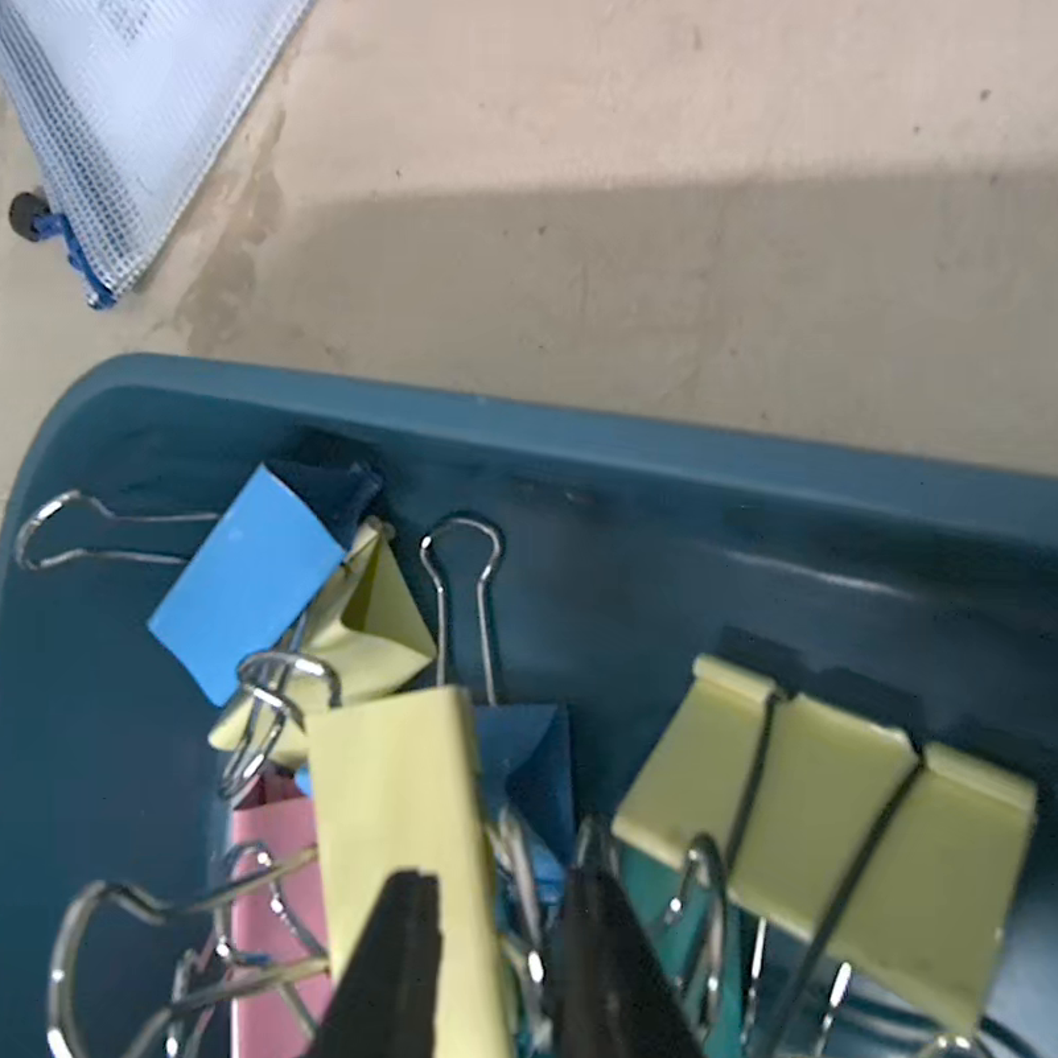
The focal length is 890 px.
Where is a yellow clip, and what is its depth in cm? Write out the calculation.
Pixel: (797, 757)
Edge pixels: (790, 933), (896, 731)
Size in the image = sqrt((896 - 790)^2 + (933 - 731)^2) = 228 px
Real size: about 3.2 cm
Depth = focal length * real size / size in the image = 890 * 3.2 / 228 = 12.5 cm
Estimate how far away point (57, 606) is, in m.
0.193
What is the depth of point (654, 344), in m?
0.172
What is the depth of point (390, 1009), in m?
0.071
